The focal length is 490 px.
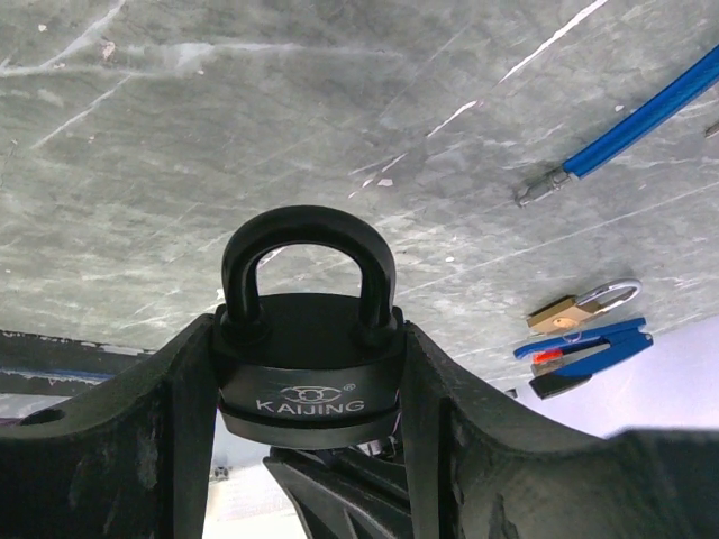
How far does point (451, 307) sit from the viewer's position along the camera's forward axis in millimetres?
439

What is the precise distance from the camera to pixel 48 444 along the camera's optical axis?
0.176 ft

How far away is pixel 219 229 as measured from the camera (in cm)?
27.1

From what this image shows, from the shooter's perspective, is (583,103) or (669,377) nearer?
(583,103)

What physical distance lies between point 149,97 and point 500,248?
10.15 inches

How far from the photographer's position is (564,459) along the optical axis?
45mm

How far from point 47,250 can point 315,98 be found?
17.2 cm

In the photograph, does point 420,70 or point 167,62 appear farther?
point 420,70

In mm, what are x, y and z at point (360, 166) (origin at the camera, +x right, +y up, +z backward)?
(0, 52, -248)

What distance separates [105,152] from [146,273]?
106 millimetres

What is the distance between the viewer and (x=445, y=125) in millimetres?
235

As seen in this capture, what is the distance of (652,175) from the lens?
312 mm

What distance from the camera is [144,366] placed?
0.101m

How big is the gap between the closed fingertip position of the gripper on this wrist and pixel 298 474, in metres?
0.074

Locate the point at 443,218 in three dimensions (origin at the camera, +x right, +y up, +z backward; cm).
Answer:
(5.2, 3.2, -30.6)

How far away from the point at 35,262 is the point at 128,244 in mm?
53

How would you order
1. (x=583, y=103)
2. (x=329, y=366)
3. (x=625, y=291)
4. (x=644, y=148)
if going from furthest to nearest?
1. (x=625, y=291)
2. (x=644, y=148)
3. (x=583, y=103)
4. (x=329, y=366)

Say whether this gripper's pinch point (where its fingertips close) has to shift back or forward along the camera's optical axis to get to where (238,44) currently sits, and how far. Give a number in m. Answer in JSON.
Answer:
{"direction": "forward", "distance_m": 0.026}

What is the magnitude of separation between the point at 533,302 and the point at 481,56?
1.020 feet

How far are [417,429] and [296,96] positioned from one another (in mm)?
145

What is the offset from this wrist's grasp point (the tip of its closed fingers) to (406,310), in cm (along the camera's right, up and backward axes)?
(5.4, -1.7, -27.6)

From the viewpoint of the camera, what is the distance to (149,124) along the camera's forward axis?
7.77 inches

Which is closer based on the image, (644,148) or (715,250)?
(644,148)

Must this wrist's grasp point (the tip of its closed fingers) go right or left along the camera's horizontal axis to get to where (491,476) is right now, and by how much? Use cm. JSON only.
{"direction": "right", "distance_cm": 3.1}

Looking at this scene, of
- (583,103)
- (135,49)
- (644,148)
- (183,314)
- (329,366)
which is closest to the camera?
(329,366)

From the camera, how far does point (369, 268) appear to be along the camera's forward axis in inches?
4.77

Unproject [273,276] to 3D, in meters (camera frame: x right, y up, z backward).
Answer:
(-0.059, -0.005, -0.328)
